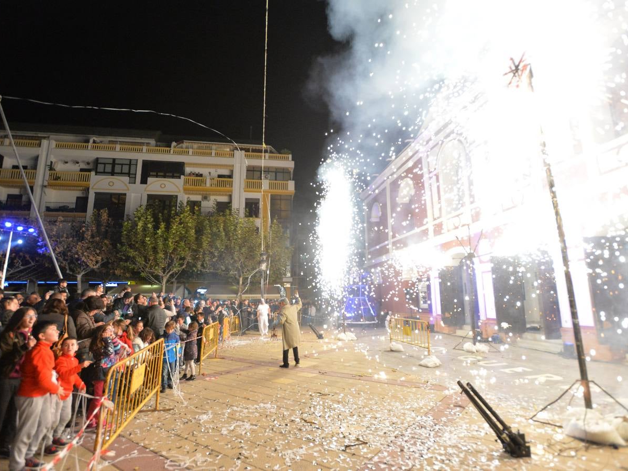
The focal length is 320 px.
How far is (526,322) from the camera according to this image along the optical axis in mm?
12968

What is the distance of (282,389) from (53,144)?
30.7m

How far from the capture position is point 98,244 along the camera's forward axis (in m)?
22.5

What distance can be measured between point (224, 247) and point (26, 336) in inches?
737

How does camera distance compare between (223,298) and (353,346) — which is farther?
(223,298)

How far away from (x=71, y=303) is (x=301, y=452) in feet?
21.0

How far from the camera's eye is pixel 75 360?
3748mm

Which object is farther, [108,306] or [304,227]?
[304,227]

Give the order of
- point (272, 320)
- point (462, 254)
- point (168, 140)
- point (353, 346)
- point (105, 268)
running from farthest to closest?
point (168, 140) > point (105, 268) > point (272, 320) > point (462, 254) > point (353, 346)

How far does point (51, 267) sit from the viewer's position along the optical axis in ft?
76.7

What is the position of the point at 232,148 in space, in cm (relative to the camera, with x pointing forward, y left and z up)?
(2920, 749, 791)

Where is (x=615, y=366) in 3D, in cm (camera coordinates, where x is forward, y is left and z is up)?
(776, -726, -316)

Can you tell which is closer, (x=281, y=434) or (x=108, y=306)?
(x=281, y=434)

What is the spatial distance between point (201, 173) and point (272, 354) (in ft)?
69.8

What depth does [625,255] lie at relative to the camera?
840cm

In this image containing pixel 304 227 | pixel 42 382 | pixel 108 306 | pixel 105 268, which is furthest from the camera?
pixel 304 227

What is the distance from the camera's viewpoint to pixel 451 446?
365 cm

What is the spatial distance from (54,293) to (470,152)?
14539 millimetres

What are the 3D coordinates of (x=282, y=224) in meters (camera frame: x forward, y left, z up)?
(27.48, 2.69, 0.93)

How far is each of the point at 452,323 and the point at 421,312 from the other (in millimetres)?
2569

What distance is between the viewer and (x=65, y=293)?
7557 mm

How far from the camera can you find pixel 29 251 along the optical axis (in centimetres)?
2248

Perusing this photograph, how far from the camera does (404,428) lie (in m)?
4.16
